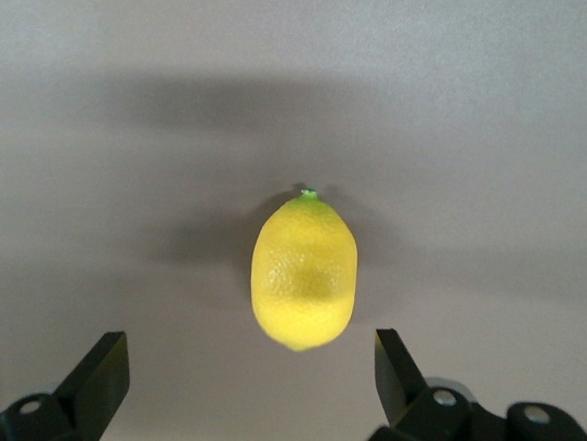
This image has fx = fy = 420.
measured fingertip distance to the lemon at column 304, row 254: 7.2 centimeters
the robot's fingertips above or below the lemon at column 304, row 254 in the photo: below
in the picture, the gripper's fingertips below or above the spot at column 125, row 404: above
